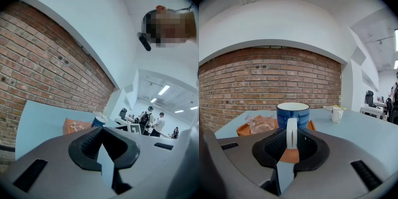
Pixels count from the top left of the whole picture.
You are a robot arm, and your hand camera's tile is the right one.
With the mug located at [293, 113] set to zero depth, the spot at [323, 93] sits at 60.6cm.
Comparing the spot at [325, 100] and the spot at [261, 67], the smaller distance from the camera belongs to the spot at [261, 67].
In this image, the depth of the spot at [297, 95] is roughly 61.3cm.
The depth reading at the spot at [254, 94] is 48.0cm.
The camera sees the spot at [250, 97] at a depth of 46.9cm.
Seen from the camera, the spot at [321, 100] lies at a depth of 71.7cm.
